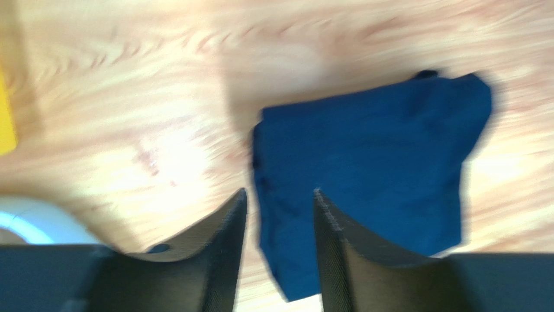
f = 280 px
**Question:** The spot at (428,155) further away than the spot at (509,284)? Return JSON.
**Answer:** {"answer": true}

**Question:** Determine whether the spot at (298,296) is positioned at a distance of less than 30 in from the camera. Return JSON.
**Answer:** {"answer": true}

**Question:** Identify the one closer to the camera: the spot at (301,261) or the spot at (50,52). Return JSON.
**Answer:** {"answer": "spot at (50,52)"}

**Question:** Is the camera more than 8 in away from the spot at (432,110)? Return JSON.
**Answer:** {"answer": true}

